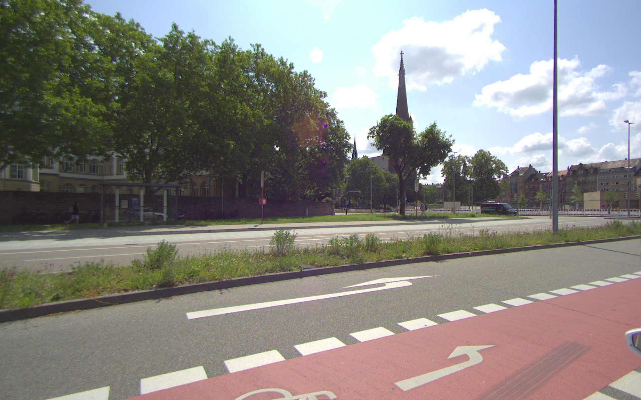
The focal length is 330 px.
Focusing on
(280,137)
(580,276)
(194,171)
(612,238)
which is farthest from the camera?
(194,171)

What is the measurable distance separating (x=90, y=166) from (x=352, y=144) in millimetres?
47626

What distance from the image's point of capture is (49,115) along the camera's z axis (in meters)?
18.1

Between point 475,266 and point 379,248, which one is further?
point 379,248

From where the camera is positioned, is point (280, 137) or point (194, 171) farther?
point (194, 171)

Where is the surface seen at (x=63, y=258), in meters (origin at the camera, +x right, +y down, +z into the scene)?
(-6.64, 1.39, 8.43)

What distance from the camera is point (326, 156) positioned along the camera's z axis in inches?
1874

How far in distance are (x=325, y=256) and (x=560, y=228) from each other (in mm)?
13642

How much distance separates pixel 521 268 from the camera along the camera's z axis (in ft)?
24.3

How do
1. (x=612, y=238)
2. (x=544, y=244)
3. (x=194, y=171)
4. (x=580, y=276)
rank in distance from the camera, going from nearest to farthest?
(x=580, y=276), (x=544, y=244), (x=612, y=238), (x=194, y=171)

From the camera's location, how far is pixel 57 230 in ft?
53.0

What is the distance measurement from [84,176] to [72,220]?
45.9m

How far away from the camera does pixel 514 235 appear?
1112cm

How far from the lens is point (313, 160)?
163ft

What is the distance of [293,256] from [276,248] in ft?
2.65

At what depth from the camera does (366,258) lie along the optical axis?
765 centimetres

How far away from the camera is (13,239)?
14111 millimetres

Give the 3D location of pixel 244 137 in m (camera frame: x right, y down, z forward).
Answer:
(-7.85, -6.32, 33.05)

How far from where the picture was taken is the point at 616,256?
30.5 feet

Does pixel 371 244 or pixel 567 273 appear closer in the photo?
pixel 567 273

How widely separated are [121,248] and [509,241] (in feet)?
42.2

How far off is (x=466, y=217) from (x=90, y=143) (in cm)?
2891

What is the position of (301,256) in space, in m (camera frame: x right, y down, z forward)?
(-0.51, 1.23, 7.76)
